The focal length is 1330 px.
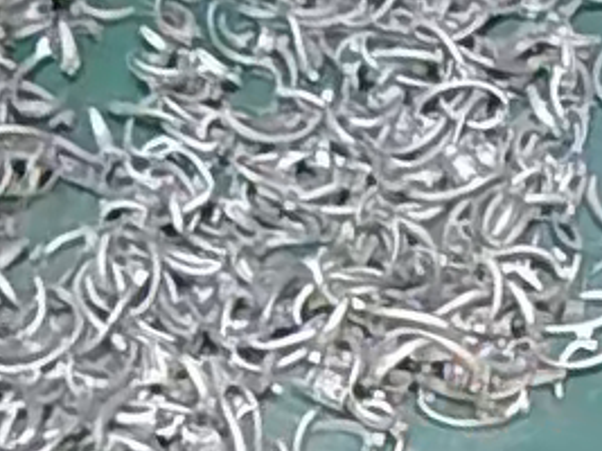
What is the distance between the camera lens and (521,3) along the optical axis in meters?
0.429

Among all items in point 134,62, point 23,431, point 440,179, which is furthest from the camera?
point 134,62

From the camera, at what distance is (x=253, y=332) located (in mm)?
372

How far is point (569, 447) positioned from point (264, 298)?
9.5 centimetres

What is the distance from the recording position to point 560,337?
0.361m

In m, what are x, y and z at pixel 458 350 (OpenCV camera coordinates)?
(0.042, 0.034, 0.354)

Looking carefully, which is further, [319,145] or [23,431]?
[319,145]

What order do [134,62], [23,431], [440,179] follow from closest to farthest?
[23,431], [440,179], [134,62]

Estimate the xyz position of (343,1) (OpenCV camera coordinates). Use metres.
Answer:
(0.014, -0.072, 0.438)

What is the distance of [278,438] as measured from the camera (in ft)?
1.166

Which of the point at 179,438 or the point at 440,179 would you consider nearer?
the point at 179,438

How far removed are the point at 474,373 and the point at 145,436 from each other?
8.9 centimetres

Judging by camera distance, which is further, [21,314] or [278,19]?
[278,19]

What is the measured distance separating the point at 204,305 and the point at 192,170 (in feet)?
0.160

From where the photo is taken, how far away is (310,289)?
0.370m

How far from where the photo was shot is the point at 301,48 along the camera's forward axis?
43.4 cm

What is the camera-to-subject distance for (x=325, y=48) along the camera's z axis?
43.0 cm

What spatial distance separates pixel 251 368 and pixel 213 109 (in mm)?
94

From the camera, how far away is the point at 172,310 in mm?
379

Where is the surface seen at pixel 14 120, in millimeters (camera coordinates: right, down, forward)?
(-88, -32, 430)

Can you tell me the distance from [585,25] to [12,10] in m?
0.185

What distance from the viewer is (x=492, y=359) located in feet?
1.164

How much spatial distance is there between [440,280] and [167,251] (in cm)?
8.0
